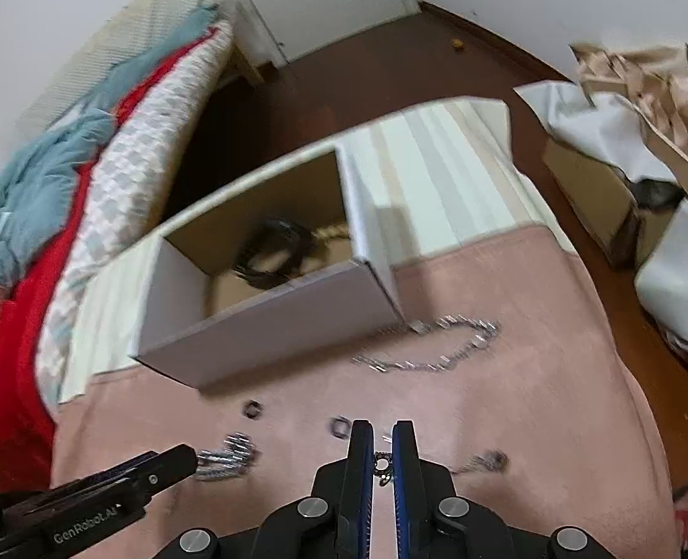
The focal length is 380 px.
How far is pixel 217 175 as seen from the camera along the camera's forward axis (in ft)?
4.85

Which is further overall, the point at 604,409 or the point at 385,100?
the point at 385,100

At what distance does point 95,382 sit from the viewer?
34.4 cm

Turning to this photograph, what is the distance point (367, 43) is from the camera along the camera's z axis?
70.50 inches

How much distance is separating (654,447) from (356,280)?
198 millimetres

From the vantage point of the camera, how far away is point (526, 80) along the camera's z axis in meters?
1.10

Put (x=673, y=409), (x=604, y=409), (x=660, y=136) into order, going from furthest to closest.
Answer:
(x=660, y=136)
(x=673, y=409)
(x=604, y=409)

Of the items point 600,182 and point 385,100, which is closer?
point 600,182

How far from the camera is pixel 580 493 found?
144 millimetres

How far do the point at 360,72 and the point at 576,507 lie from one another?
1780mm

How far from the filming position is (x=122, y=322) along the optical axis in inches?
15.09

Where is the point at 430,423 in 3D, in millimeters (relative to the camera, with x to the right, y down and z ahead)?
(48, 81, 200)

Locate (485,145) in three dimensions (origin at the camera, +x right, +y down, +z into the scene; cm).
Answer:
(12.4, -12.6, 31.6)

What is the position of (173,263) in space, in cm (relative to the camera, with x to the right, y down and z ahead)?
(-14.9, -1.8, 31.2)

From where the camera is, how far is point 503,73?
46.00 inches

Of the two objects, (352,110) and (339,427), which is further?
(352,110)

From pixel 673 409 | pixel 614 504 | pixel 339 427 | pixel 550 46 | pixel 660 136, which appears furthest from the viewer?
pixel 550 46

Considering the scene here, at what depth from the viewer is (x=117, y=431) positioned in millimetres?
303

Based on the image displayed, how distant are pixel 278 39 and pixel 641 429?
7.952ft

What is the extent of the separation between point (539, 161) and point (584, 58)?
0.31 metres

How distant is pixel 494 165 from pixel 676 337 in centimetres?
46.4

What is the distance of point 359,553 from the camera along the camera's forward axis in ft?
0.19

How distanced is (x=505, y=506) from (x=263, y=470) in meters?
0.15
